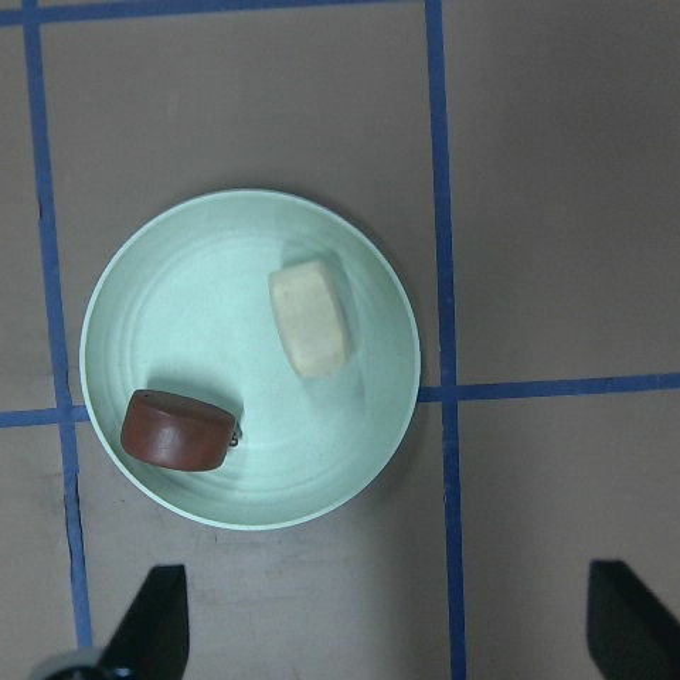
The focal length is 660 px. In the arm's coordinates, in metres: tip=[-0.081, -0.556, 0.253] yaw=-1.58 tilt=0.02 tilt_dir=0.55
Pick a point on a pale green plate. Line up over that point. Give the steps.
Pale green plate: at (179, 315)
Where the gripper would land: (357, 400)
Offset right in the image ~ -0.109 m
Offset up in the image ~ 0.053 m
Image right, in the arm's axes = (cos(yaw), sin(yaw)) = (cos(-1.58), sin(-1.58)) = (-0.009, -1.000)
Image up, in the arm's axes = (-sin(yaw), cos(yaw)) = (1.000, -0.009)
Move = offset right * image right + offset up * image up = -0.109 * (-0.009, -1.000) + 0.053 * (1.000, -0.009) = (0.054, 0.109) m
Target = tip + move = (-0.081, -0.556) + (0.054, 0.109) = (-0.027, -0.447) m
Distance to move = sqrt(0.054**2 + 0.109**2) = 0.122 m
Lined up before moving (within 0.02 m)? 0.122 >= 0.02, so no
